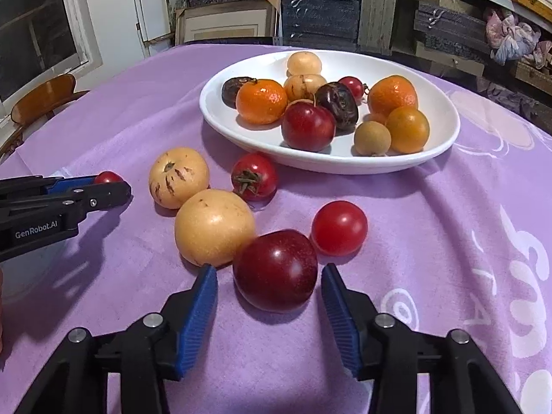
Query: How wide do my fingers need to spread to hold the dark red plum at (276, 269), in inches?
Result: About 1.6 in.
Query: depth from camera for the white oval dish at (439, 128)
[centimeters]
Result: About 19.8 cm.
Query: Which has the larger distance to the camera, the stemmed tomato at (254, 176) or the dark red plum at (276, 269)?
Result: The stemmed tomato.
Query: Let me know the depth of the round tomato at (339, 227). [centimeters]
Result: About 13.5 cm.
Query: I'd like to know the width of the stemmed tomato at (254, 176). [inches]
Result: About 1.2 in.
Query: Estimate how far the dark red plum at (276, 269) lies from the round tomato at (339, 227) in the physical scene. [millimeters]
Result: About 45 mm.
